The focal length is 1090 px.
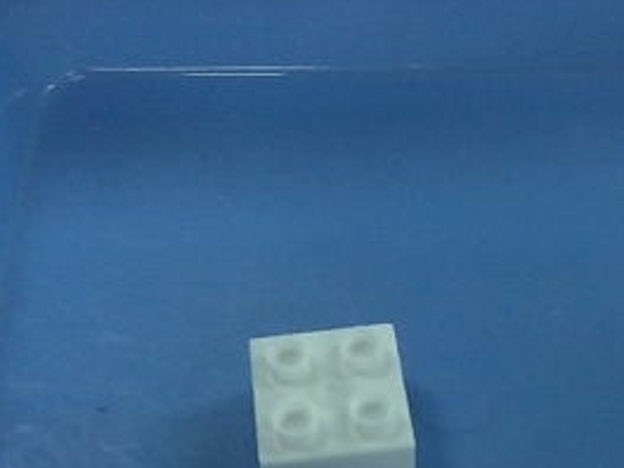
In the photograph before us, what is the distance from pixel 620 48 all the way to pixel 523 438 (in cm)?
13.4

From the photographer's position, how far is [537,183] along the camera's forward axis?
0.963ft

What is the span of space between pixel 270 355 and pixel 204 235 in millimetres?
60

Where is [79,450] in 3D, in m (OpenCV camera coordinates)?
(-0.052, 0.048, 0.248)

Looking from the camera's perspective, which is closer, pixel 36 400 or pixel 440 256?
pixel 36 400

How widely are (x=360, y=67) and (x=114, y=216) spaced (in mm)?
85

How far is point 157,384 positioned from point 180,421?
12 mm

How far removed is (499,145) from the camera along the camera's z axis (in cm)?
30.3

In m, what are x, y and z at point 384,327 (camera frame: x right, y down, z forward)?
(0.016, 0.021, 0.240)

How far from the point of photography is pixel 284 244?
0.285 meters

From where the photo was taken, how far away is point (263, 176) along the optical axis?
0.986 feet

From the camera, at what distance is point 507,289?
0.886ft

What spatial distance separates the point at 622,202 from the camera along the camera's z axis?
0.287 m

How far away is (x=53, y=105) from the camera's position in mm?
323

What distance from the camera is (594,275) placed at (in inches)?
10.67

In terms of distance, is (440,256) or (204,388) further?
(440,256)

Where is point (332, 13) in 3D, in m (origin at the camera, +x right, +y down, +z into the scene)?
(0.006, -0.062, 0.317)

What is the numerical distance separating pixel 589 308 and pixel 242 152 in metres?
0.105

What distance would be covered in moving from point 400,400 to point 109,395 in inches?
2.82

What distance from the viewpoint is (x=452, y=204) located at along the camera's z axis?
290 millimetres
